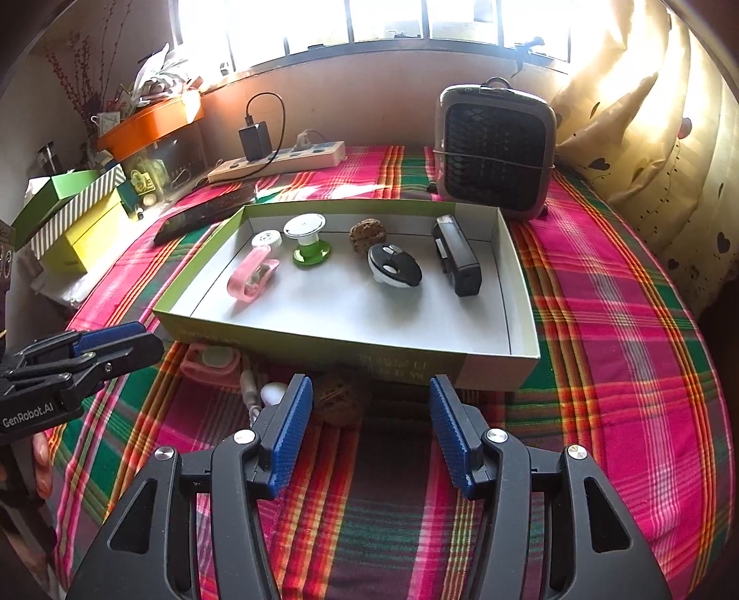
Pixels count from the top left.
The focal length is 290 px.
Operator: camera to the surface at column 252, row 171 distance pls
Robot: 41.6 cm
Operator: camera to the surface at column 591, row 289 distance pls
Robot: 18.6 cm
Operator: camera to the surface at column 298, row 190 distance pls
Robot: 34.0 cm
